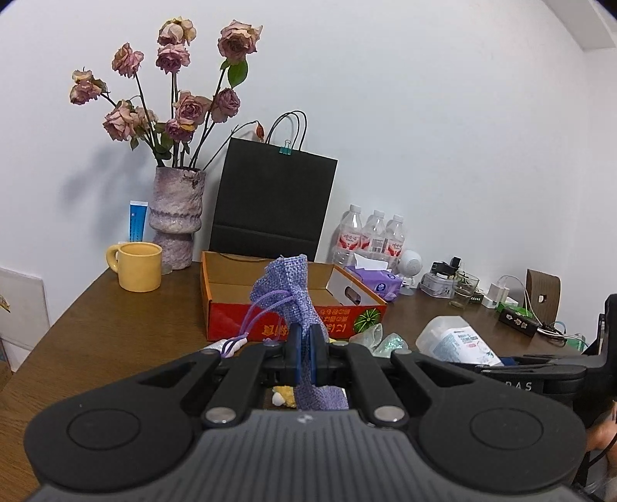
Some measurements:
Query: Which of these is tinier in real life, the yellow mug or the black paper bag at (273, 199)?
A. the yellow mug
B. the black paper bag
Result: A
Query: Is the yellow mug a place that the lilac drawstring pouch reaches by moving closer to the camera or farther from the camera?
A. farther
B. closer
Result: A
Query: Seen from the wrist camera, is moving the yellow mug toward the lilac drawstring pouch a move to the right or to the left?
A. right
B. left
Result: A
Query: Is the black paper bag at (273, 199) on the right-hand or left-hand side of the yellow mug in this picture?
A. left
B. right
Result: B
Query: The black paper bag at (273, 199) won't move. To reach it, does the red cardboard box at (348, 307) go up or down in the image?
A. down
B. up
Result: B
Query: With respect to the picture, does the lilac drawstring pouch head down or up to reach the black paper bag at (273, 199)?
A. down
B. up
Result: B
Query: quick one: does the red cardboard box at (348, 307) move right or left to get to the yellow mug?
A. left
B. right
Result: A
